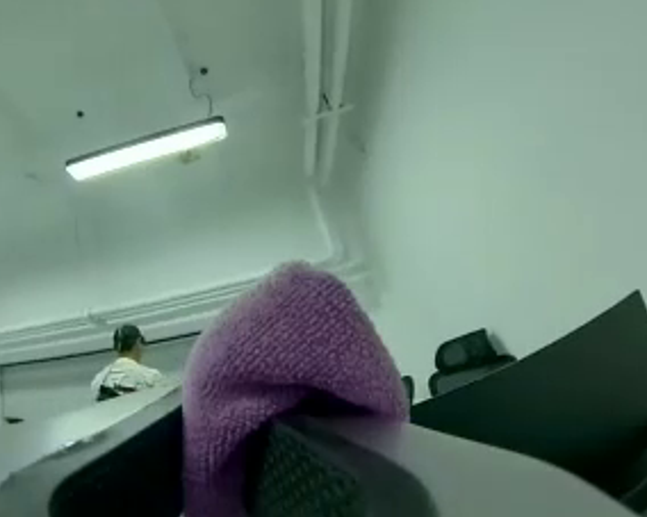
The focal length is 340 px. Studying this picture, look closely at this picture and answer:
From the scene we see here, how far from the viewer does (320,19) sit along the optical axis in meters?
1.623

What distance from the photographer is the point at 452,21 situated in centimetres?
138.3

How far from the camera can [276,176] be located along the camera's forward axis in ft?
12.446

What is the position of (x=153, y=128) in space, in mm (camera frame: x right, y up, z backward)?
(-1463, 1163, -2642)

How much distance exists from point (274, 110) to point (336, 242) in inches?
52.83

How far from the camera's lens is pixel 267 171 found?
3.787 meters

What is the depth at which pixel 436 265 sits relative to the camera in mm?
2447

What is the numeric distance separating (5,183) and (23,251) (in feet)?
4.176

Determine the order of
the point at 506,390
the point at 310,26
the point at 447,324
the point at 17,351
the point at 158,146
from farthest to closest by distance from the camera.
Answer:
the point at 17,351
the point at 447,324
the point at 158,146
the point at 310,26
the point at 506,390

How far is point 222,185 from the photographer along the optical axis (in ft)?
12.143

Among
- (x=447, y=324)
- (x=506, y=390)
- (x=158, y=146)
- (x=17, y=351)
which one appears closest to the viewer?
(x=506, y=390)

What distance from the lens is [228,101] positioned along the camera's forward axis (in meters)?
2.685

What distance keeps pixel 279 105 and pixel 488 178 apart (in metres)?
2.024

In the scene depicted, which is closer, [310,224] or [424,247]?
[424,247]

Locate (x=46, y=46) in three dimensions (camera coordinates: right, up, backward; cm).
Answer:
(-180.4, 146.8, -156.1)

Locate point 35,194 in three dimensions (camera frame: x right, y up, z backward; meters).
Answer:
(-2.984, 0.639, -2.721)

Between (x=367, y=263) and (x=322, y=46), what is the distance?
7.320 ft

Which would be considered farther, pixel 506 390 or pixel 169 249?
pixel 169 249

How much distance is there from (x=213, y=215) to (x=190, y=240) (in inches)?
14.96

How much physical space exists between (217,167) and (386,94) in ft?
6.321

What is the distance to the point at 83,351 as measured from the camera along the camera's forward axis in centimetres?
337.7

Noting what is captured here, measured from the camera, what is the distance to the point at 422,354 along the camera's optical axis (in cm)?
304.9

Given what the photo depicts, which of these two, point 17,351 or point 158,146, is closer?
point 158,146
